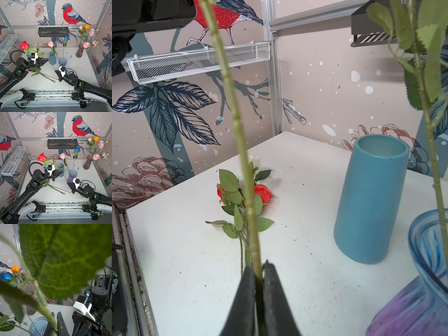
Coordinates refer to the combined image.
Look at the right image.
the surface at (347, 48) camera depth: 62.8 cm.
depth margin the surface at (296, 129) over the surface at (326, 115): 13.6 cm.
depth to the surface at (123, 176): 56.8 cm.
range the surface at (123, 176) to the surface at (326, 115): 75.3 cm.
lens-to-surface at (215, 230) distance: 46.2 cm.
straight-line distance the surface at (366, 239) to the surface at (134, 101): 69.0 cm.
